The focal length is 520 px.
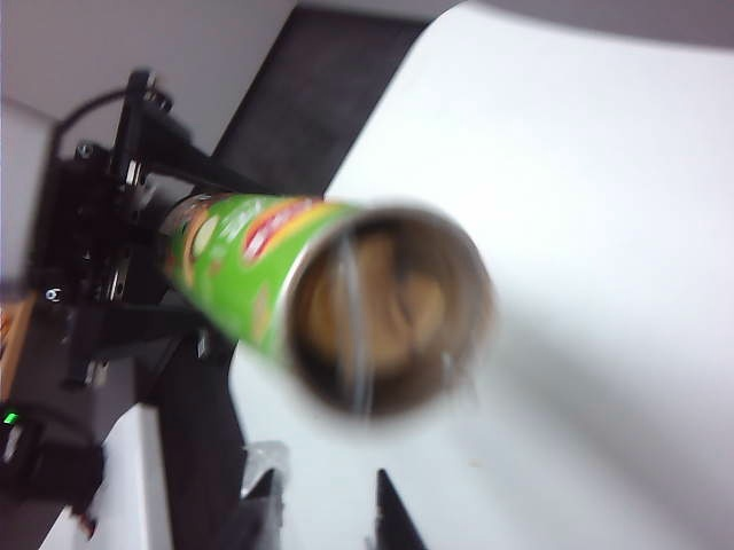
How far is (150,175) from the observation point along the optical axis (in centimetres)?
27.3

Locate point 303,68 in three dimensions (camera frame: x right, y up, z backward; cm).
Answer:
(-37.5, 109.7, -279.5)

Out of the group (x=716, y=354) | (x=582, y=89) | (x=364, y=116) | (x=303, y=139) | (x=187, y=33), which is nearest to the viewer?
(x=716, y=354)

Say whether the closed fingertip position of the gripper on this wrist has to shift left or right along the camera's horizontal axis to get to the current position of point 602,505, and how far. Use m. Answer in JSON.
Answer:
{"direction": "right", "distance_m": 0.118}

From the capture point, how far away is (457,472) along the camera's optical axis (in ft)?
1.041

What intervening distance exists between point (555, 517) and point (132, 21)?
3.097 metres

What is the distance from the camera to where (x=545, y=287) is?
0.321 m

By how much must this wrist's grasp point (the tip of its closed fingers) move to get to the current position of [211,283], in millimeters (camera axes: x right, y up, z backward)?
(-47, 34, -83)

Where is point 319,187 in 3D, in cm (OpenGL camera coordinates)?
(-22.4, 35.7, -215.8)

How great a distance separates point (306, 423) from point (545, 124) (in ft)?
1.009

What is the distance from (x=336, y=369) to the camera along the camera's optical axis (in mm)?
139

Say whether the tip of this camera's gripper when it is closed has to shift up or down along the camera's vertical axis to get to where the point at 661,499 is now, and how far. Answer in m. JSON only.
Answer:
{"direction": "down", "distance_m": 0.063}

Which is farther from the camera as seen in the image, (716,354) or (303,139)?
(303,139)

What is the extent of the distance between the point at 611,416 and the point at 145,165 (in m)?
0.261

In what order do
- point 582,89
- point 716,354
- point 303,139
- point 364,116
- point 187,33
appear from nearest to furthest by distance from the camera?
point 716,354
point 582,89
point 364,116
point 303,139
point 187,33

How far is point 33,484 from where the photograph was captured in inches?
19.41

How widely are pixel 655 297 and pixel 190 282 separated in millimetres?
225

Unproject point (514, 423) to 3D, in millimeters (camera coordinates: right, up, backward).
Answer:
(81, -86, -301)

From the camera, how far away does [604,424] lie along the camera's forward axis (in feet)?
0.862

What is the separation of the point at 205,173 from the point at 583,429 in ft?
0.764

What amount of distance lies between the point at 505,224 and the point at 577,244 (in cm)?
6.1

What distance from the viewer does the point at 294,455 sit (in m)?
0.447

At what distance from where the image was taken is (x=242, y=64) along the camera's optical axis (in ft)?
10.042

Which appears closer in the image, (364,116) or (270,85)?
(364,116)

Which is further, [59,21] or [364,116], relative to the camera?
[59,21]

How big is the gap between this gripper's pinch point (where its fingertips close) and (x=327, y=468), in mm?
333

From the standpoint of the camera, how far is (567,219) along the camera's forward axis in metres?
0.328
